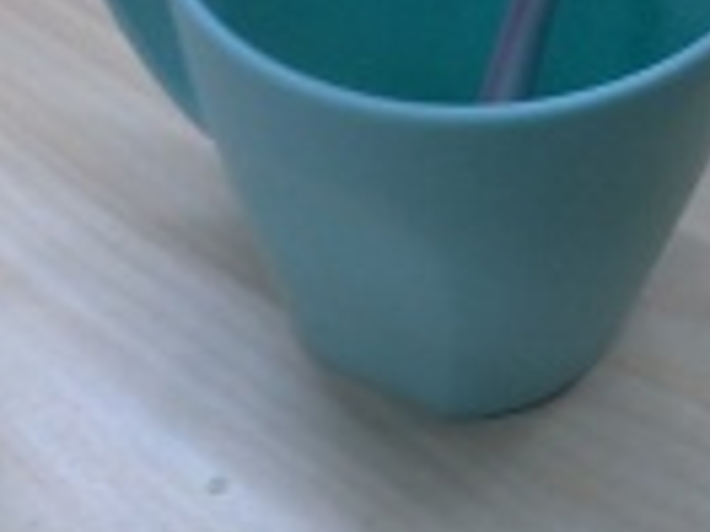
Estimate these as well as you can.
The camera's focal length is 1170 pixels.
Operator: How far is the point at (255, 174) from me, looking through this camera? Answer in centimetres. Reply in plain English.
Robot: The depth is 17.5cm.
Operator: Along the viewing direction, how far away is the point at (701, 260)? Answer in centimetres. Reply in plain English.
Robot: Close to 24.4cm.
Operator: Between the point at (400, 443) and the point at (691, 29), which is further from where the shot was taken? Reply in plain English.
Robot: The point at (400, 443) lies farther out.
